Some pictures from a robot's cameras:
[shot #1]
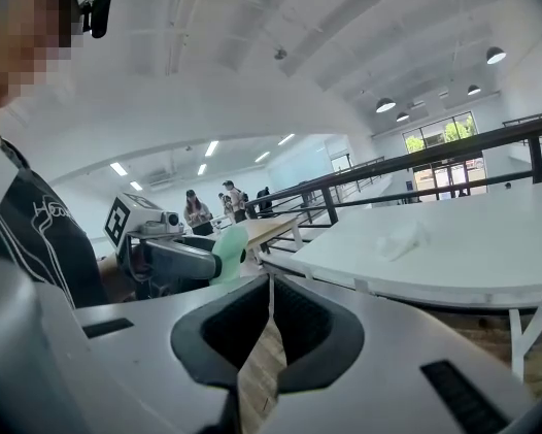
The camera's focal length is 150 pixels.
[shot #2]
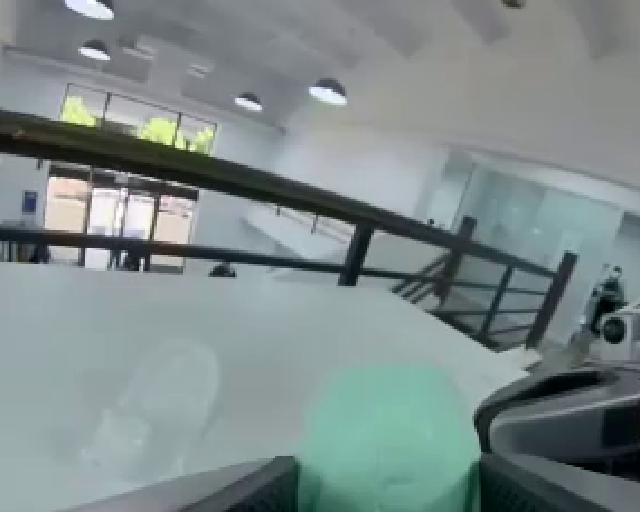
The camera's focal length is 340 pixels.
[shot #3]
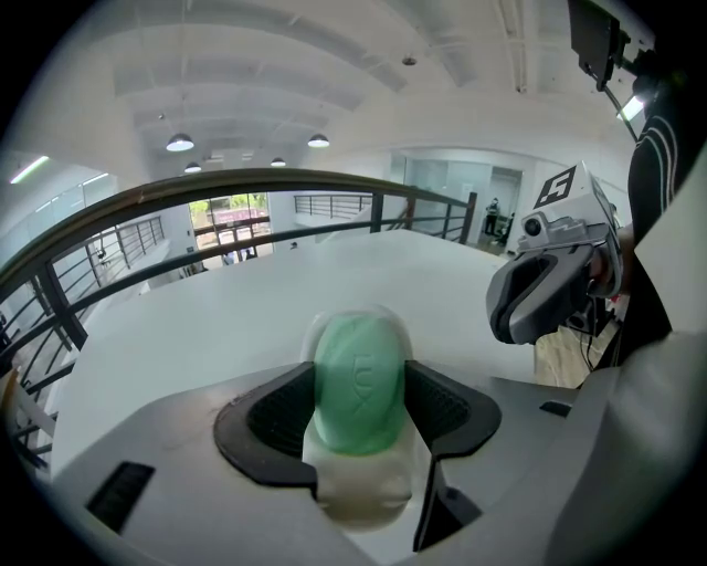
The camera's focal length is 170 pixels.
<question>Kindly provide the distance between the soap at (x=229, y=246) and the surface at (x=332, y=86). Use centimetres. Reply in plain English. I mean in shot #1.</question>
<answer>Looks like 601 cm.</answer>
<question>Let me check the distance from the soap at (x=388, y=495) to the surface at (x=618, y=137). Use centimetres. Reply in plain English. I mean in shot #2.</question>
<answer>Roughly 457 cm.</answer>
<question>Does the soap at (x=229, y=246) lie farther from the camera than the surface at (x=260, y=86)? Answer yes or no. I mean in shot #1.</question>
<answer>no</answer>
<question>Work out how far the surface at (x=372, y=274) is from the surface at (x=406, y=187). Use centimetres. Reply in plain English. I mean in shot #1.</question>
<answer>Around 928 cm.</answer>
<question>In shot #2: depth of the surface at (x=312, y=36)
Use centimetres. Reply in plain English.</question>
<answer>It's roughly 568 cm from the lens.</answer>
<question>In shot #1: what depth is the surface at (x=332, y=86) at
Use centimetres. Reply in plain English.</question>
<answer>That's 387 cm.</answer>
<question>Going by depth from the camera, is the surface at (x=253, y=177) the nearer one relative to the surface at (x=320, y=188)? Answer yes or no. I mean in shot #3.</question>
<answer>yes</answer>
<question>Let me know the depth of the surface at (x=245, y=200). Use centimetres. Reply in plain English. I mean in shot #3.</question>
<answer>It's 624 cm away.</answer>
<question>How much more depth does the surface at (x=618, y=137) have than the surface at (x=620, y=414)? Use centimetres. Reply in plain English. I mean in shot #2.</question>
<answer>It's 275 cm farther away.</answer>
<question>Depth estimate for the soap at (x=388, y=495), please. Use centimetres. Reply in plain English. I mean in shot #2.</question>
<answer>8 cm or so.</answer>
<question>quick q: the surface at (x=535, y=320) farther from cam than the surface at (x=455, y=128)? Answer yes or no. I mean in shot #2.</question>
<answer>no</answer>
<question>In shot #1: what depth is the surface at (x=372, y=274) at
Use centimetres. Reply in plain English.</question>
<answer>I'd estimate 40 cm.</answer>
